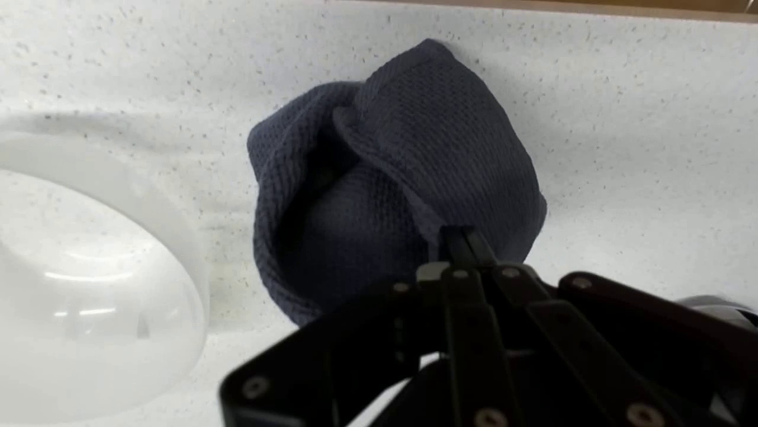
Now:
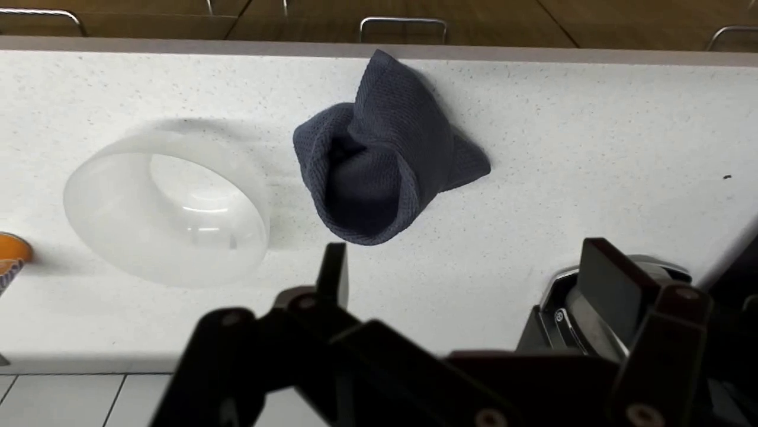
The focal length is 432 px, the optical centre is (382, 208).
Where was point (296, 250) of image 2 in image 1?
[250, 330]
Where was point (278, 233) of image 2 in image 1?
[221, 306]
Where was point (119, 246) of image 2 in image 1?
out of view
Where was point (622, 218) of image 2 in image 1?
[695, 249]
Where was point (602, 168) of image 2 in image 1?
[684, 181]
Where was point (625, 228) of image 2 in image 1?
[695, 261]
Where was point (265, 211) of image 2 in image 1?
[202, 271]
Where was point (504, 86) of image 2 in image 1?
[578, 56]
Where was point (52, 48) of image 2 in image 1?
out of view
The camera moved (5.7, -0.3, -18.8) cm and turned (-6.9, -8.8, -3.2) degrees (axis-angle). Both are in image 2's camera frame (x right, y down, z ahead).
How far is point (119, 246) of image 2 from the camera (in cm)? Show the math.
Same point in image 1: out of view, so can't triangulate
Depth by eye ≈ 48.8 cm
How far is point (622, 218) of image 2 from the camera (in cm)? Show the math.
Same point in image 1: (695, 249)
Lens distortion: small
With the camera's turn undone = (695, 249) rotated by (6.9, 8.8, 3.2) degrees = (805, 221)
Parallax in x = 805 − 622 = 183 px
Pixels from centre = 805 − 382 = 423 px
Depth = (focal length × move right − pixels from centre × move ahead) / parallax = (432 × 5.7 − 423 × (-18.8)) / 183 = (2462.4 − (-7952.4)) / 183 = 10414.8 / 183 = 56.9 cm
